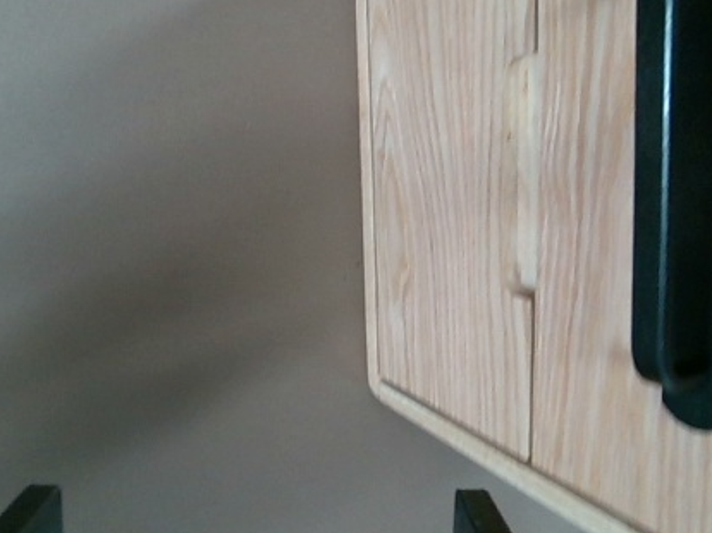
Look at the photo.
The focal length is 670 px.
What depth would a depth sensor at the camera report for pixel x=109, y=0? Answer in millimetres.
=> approx. 374 millimetres
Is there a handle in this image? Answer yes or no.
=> yes
